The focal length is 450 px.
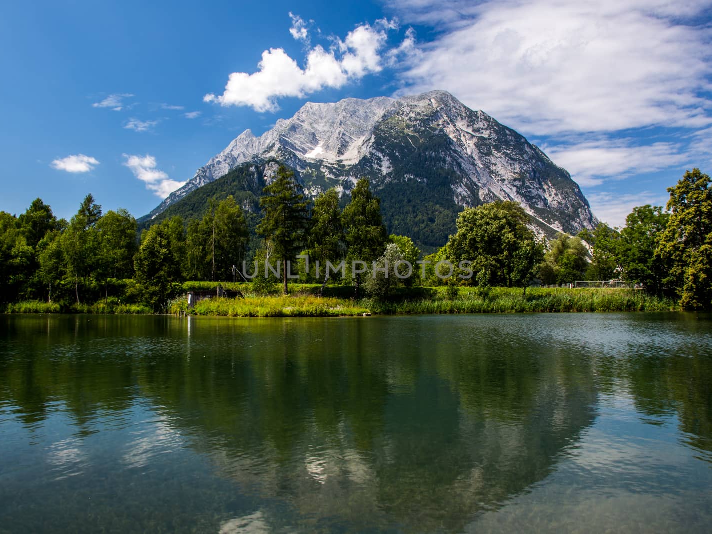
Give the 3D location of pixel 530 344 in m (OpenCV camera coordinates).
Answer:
(8.87, 3.95, 22.95)

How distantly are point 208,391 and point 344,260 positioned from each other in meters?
42.9

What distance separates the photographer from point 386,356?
19031mm

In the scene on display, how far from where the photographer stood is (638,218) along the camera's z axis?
63.2 metres

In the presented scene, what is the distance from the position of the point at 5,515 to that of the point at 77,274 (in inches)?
2228

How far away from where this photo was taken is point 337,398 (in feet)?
38.6

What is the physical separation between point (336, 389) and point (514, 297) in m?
47.0

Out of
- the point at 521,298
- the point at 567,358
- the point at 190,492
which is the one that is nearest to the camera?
the point at 190,492

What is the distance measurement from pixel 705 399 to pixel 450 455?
866 cm

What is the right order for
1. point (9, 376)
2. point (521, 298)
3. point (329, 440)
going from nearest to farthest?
point (329, 440) → point (9, 376) → point (521, 298)

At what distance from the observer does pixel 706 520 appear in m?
5.81

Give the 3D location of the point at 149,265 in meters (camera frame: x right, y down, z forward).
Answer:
(-23.17, -0.10, 50.71)

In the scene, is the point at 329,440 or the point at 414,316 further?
the point at 414,316

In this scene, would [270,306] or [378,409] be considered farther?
[270,306]

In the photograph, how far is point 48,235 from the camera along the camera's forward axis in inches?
2343

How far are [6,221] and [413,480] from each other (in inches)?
3063

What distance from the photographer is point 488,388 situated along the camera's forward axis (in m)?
13.2

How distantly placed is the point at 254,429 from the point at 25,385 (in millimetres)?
9065

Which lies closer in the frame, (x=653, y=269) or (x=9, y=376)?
(x=9, y=376)

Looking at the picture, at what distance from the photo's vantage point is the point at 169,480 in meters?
6.96

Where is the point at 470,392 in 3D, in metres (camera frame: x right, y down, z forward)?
(3.20, 3.50, 12.57)

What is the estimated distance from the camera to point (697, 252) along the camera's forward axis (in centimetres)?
5258

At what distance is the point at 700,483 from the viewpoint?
22.8ft
